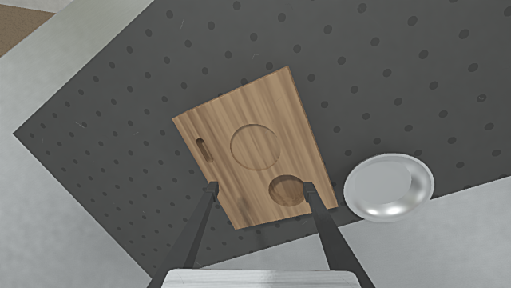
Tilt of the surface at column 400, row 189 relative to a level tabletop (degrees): 0
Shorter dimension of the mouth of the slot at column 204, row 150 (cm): 1
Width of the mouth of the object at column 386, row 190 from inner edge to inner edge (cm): 8
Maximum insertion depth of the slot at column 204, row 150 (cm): 1
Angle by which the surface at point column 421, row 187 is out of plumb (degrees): 45
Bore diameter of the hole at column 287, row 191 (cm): 4
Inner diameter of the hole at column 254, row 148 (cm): 5
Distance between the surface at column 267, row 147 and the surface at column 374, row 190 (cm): 13
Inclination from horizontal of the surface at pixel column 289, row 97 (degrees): 0
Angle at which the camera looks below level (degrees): 65
